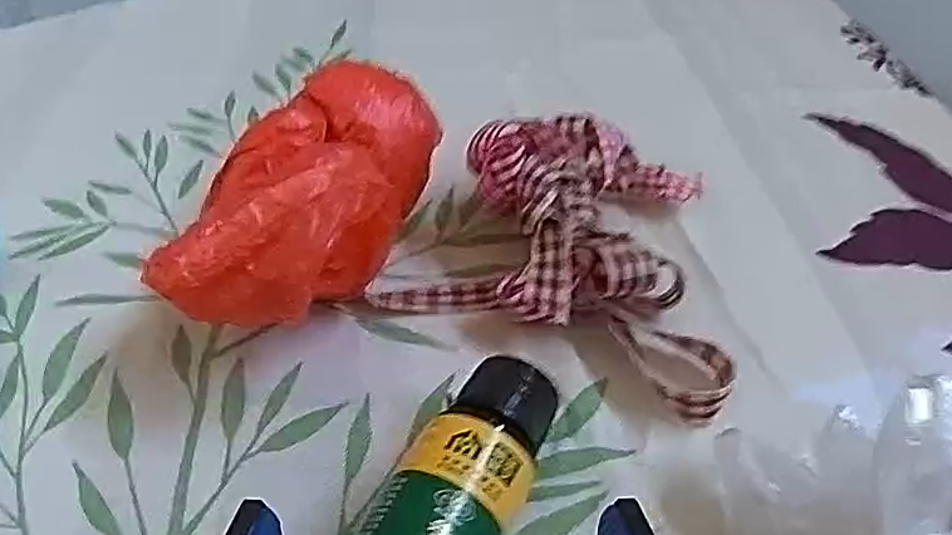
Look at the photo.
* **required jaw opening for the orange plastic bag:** 1.8 inches
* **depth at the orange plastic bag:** 5.9 inches
